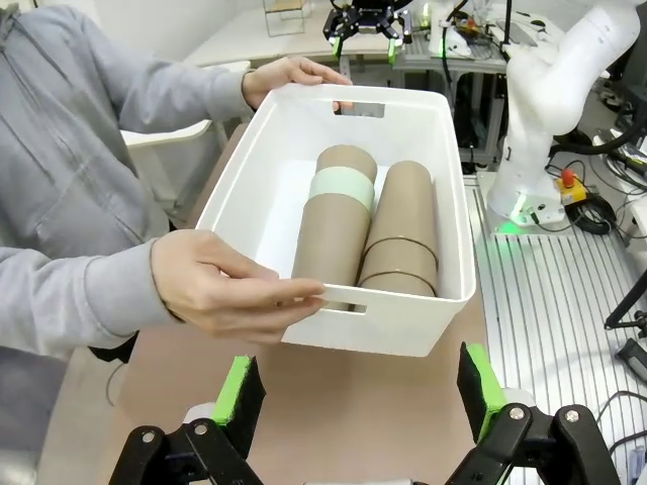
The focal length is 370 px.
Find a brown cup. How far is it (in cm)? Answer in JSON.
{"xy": [405, 257], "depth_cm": 33.8}
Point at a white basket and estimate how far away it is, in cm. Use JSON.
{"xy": [257, 201], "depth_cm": 44.6}
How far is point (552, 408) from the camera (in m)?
0.557
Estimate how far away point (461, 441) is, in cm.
43.8
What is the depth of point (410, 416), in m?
0.473
